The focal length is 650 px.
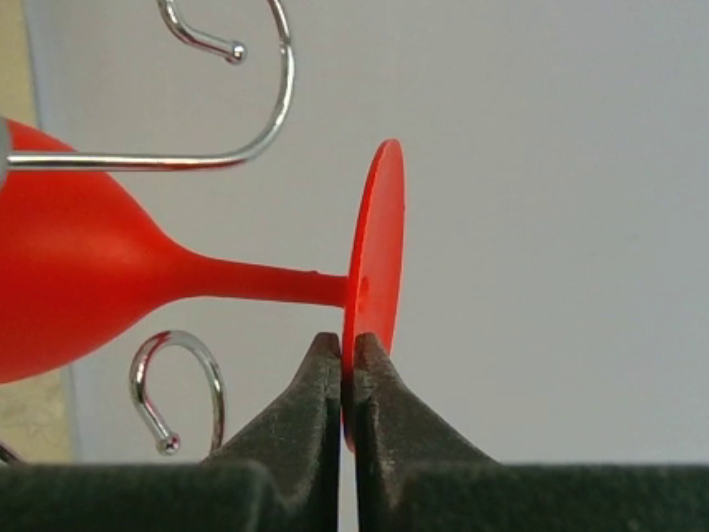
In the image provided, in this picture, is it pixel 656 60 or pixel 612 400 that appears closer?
pixel 656 60

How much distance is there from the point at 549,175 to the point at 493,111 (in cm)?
5.1

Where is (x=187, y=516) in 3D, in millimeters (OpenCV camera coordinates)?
(-9, 13, 33)

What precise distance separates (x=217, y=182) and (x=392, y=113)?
0.146 metres

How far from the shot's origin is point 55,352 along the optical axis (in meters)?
0.157

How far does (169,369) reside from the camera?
553 mm

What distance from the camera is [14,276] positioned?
144 mm

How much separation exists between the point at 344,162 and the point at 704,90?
0.711 feet

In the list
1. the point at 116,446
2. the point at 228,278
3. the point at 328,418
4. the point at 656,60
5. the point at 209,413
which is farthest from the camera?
the point at 116,446

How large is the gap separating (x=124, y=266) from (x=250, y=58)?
32.3cm

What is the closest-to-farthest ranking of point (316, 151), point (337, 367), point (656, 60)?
point (337, 367) < point (656, 60) < point (316, 151)

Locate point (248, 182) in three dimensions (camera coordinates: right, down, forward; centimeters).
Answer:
(-7.7, -6.0, 47.1)

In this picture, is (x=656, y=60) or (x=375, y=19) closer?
(x=656, y=60)

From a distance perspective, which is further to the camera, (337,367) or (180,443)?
(180,443)

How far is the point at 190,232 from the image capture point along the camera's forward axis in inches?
19.80

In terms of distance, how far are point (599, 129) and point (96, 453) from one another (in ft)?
1.713

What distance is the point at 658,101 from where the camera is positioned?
358mm

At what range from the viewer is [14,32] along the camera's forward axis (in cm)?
47.5

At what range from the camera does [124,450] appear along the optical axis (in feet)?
1.971

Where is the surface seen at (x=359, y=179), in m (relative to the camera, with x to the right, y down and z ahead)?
(0.003, -0.058, 0.439)

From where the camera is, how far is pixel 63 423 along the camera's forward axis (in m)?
0.578

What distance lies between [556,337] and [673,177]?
12.0cm

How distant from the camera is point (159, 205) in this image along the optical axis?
507mm
